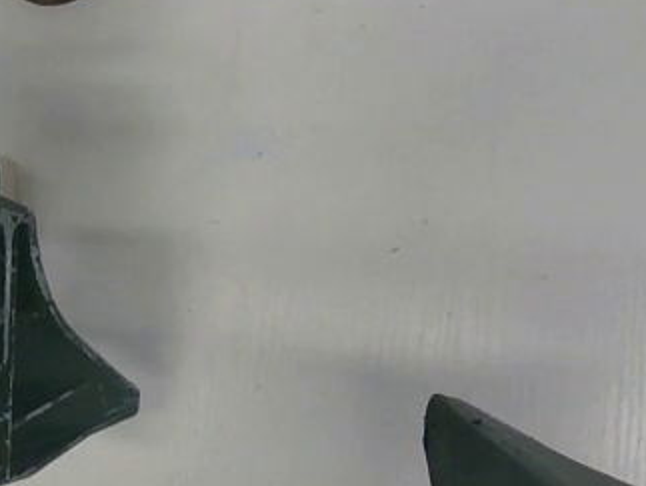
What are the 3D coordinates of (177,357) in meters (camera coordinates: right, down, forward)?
(-0.068, 0.053, 0.359)

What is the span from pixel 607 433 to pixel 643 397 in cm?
1.9

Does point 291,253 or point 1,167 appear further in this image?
point 1,167

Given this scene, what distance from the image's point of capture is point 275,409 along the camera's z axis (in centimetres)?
34.3

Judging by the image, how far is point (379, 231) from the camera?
344mm

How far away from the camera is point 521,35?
13.48 inches

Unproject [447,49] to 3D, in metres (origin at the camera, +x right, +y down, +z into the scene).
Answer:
(0.051, -0.081, 0.349)

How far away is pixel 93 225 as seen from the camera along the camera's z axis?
382 millimetres

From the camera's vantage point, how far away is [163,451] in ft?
1.159

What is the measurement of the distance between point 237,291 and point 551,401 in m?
0.140

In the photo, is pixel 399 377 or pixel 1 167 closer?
pixel 399 377

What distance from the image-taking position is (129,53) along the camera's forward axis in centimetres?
39.2

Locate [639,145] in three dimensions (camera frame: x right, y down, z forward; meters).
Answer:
(0.119, -0.036, 0.324)

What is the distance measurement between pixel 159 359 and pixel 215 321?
34 millimetres

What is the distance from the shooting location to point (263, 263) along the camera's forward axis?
1.167 feet

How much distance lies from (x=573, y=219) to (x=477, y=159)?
0.147ft

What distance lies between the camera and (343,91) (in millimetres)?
359

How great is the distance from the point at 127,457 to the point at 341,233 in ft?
0.480

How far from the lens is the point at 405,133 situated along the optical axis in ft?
1.142

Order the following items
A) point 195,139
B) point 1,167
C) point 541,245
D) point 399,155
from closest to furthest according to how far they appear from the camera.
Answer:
1. point 541,245
2. point 399,155
3. point 195,139
4. point 1,167

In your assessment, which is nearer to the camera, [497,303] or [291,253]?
[497,303]

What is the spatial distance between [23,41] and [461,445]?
365 mm

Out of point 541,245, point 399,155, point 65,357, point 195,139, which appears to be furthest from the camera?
point 195,139
